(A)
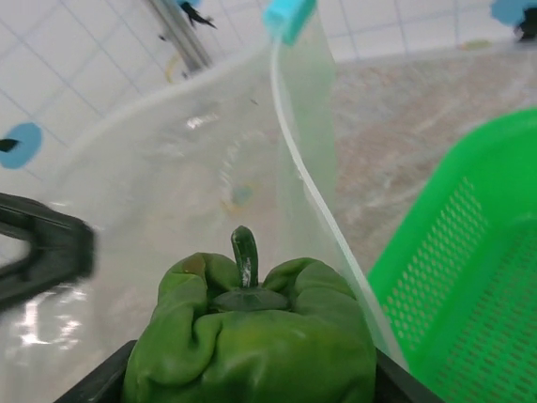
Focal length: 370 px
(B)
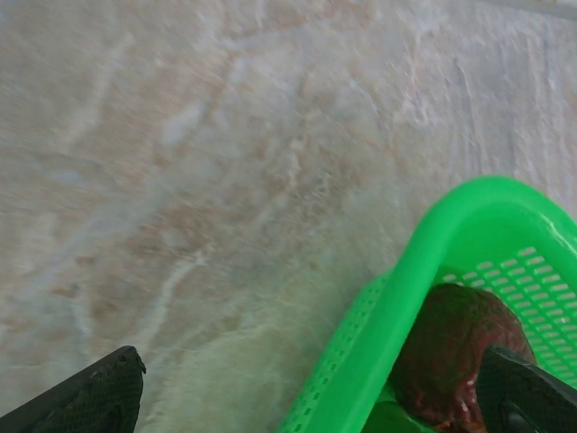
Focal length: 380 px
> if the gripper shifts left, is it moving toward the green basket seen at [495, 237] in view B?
no
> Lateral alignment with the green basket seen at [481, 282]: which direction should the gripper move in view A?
right
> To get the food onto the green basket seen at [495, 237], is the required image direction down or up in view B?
up
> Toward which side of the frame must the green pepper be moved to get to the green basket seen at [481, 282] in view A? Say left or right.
right
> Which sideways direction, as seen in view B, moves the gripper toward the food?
right
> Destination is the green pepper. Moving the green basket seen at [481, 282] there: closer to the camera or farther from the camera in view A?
closer
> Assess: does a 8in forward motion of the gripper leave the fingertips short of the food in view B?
no
